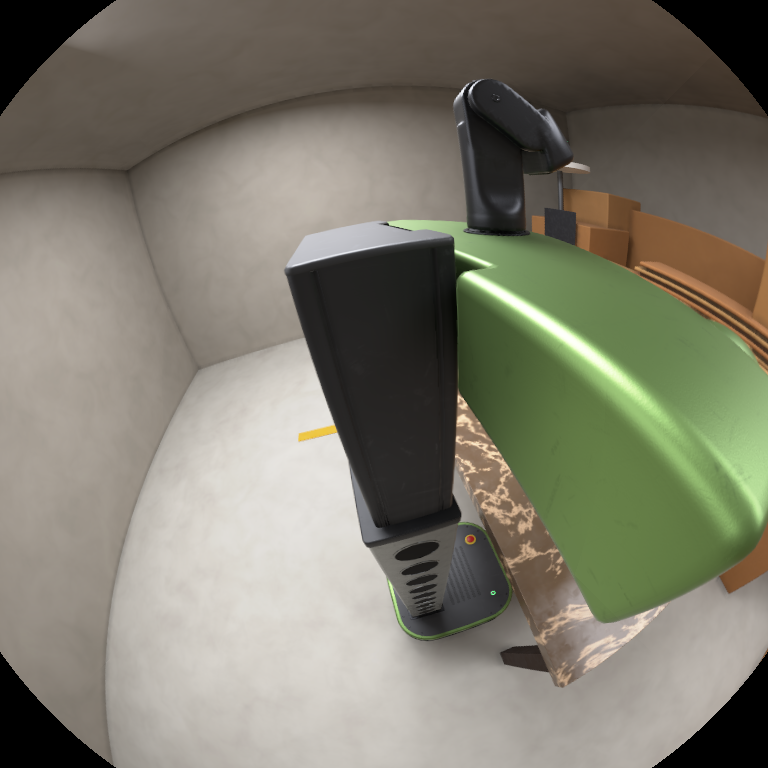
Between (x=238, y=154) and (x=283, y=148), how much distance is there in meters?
0.515

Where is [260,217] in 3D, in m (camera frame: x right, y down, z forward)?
(-1.387, -1.870, 2.579)

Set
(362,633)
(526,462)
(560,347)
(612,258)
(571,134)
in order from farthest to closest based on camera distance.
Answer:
(571,134) → (612,258) → (362,633) → (526,462) → (560,347)

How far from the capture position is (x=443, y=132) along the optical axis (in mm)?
2353

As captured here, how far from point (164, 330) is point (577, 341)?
12.646ft

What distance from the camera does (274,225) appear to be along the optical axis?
267.5 centimetres

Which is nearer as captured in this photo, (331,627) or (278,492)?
(331,627)

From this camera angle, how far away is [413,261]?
5.56 inches

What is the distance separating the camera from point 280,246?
2.833m

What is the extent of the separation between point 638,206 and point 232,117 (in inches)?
168.79

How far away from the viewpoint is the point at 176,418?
255.8 cm

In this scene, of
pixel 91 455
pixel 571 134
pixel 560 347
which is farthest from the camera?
pixel 571 134

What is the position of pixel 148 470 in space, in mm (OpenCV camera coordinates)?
(-2253, 828, 1949)

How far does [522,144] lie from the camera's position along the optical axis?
16.1 centimetres

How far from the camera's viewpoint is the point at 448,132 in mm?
2357

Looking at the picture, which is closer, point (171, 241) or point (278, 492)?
point (278, 492)

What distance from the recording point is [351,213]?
2.797m

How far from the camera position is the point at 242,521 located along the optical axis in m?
1.524

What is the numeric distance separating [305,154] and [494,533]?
3.519 m

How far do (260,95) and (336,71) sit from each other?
78.5cm

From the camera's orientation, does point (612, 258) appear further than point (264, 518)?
Yes

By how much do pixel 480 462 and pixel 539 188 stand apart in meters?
4.123

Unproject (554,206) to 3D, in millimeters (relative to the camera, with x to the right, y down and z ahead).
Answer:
(2533, -2637, 3073)
